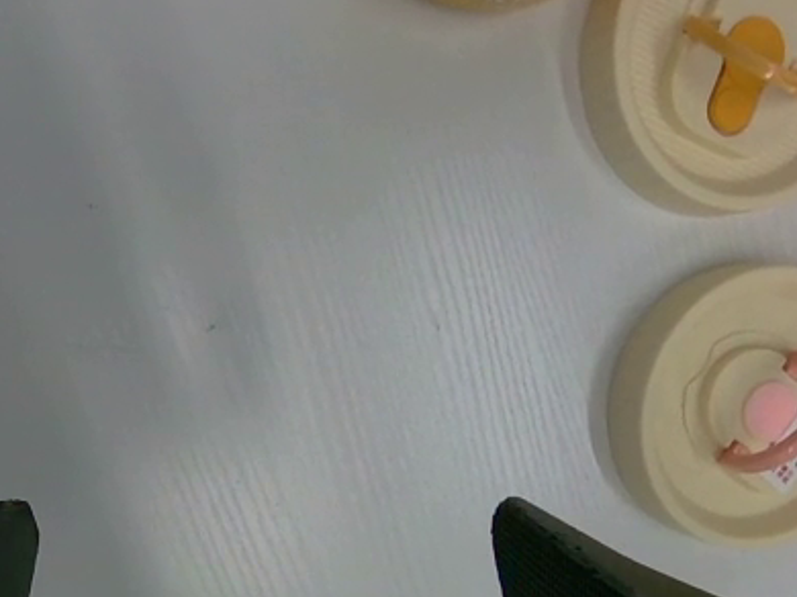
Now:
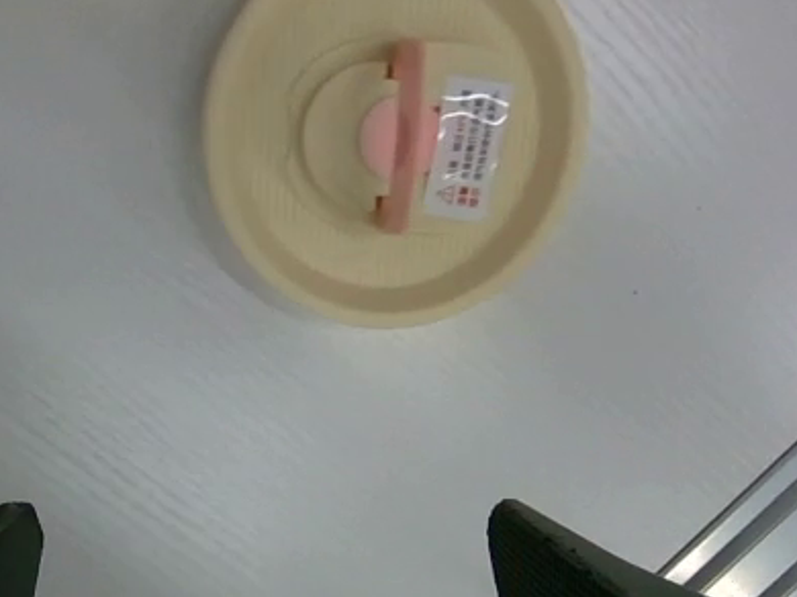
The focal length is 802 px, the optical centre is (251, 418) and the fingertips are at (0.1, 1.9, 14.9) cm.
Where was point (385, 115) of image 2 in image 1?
[771, 393]
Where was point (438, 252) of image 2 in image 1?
[747, 500]
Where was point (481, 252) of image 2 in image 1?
[770, 517]
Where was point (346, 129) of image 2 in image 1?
[742, 388]
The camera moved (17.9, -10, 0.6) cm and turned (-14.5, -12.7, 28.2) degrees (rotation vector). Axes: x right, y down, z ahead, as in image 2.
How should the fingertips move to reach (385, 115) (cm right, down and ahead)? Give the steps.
Match in image 1: (771, 393)
Lens distortion: small
Without the rotation = (771, 393) rotated by (14.5, 12.7, -28.2) degrees = (974, -212)
Parallax in x = 974 - 385 = 589 px
Pixels from centre = 974 - 251 = 723 px
Depth = (focal length × move right - pixels from centre × move ahead) / parallax = (802 × 17.9 - 723 × 0.6) / 589 = (14355.8 - 433.8) / 589 = 13922 / 589 = 23.6 cm
Right of the camera = (x - centre x) × depth / focal length = (385 - 251) × 23.6 / 802 = 3.9 cm
Down from the camera = (y - centre y) × depth / focal length = (115 - 418) × 23.6 / 802 = -8.9 cm
Offset = (right, down, depth) - fingertips = (3.9, -8.9, 23.6) - (0.1, 1.9, 14.9) = (3.8, -10.8, 8.7) cm
Between the fingers? no
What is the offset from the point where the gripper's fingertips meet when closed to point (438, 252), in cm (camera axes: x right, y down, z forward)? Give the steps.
Match in image 1: (747, 500)
Lens distortion: small
Without the rotation = (747, 500) rotated by (14.5, 12.7, -28.2) degrees = (985, -59)
Parallax in x = 985 - 438 = 547 px
Pixels from centre = 985 - 251 = 734 px
Depth = (focal length × move right - pixels from centre × move ahead) / parallax = (802 × 17.9 - 734 × 0.6) / 547 = (14355.8 - 440.4) / 547 = 13915.4 / 547 = 25.4 cm
Right of the camera = (x - centre x) × depth / focal length = (438 - 251) × 25.4 / 802 = 5.9 cm
Down from the camera = (y - centre y) × depth / focal length = (252 - 418) × 25.4 / 802 = -5.3 cm
Offset = (right, down, depth) - fingertips = (5.9, -5.3, 25.4) - (0.1, 1.9, 14.9) = (5.8, -7.2, 10.5) cm
Between the fingers? no
